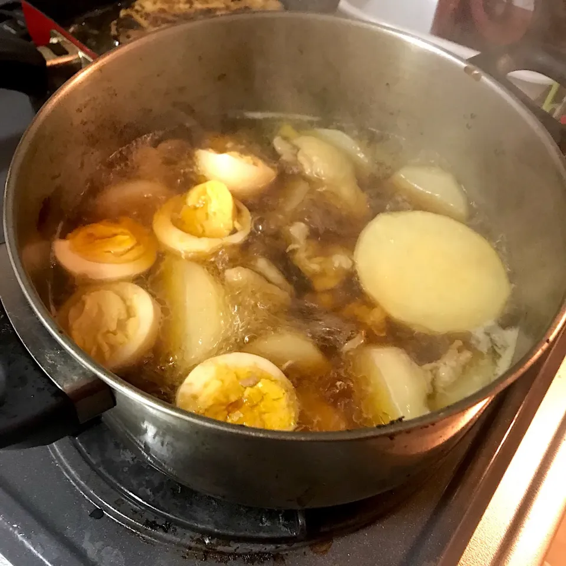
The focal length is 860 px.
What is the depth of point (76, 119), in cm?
37.4
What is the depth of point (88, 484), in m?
0.325
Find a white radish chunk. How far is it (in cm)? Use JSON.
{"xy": [430, 272], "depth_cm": 37.5}
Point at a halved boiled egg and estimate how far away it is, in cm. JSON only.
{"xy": [241, 392], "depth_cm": 31.8}
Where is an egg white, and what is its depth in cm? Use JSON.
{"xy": [99, 267], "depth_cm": 35.9}
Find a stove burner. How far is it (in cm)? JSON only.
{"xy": [198, 511], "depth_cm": 32.1}
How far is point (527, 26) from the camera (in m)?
0.445
